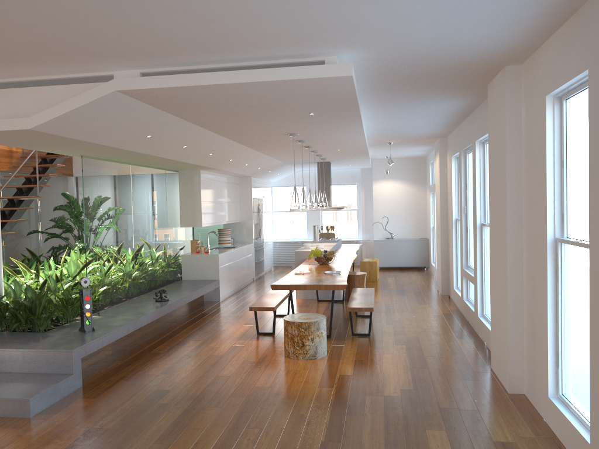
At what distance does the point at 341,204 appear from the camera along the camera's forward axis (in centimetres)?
1378

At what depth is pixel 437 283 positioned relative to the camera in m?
9.63

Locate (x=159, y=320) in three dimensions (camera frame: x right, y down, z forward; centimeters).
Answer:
(-193, 132, 716)

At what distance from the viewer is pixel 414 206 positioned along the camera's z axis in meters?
12.8

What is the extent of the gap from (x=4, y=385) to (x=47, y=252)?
4.56m

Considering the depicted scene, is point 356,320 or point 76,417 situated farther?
point 356,320

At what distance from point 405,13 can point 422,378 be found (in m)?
3.21

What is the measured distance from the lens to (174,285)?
8382 millimetres

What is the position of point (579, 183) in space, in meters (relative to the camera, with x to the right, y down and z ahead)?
(1.81, -0.26, 3.34)

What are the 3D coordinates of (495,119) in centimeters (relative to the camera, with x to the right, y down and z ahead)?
(175, -94, 463)

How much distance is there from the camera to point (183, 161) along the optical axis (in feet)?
23.8

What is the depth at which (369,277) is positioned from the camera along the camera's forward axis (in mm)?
10653

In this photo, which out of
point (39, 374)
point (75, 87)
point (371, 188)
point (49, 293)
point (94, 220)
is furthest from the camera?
point (371, 188)

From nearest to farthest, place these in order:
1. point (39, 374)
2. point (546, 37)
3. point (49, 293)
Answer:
point (546, 37) → point (39, 374) → point (49, 293)

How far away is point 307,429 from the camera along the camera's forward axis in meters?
3.73

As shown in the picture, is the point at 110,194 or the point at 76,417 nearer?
the point at 76,417

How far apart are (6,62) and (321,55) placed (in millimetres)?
2296

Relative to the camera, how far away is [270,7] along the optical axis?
9.37ft

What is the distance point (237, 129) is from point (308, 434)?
12.0ft

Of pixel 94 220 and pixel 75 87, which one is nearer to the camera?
pixel 75 87

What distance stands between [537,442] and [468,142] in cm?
420

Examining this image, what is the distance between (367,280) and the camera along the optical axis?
35.0ft

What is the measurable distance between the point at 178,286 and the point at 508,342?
5418 mm
